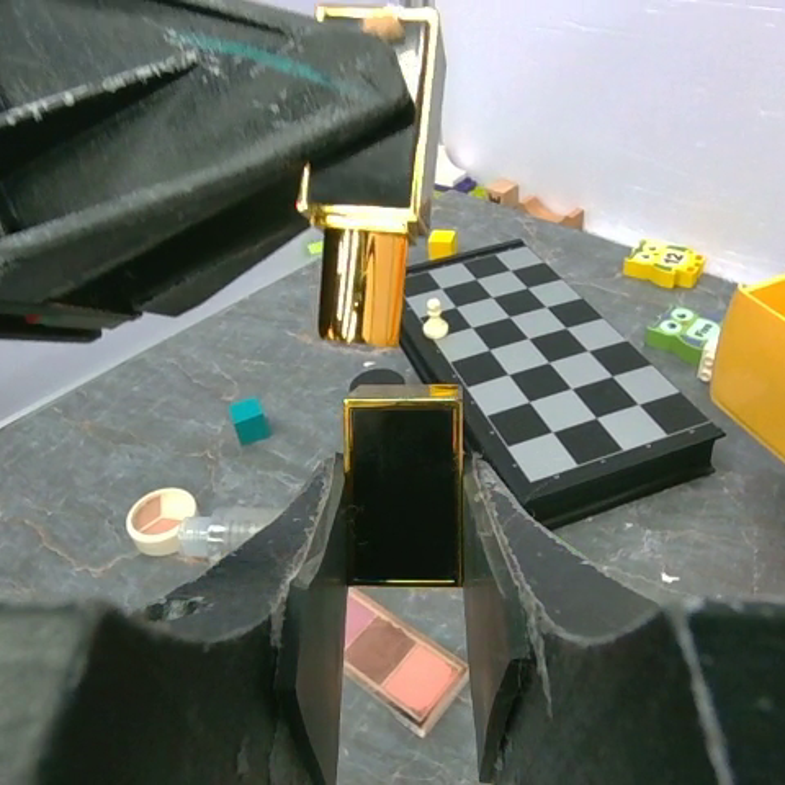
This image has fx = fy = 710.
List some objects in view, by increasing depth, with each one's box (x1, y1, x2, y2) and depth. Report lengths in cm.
makeup palette: [345, 589, 468, 738], 40.4 cm
black white chessboard: [402, 240, 723, 528], 51.6 cm
teal cube: [229, 397, 271, 445], 56.1 cm
green number block: [646, 307, 721, 368], 60.9 cm
yellow cube: [623, 240, 705, 288], 69.4 cm
yellow cube: [428, 229, 456, 260], 75.7 cm

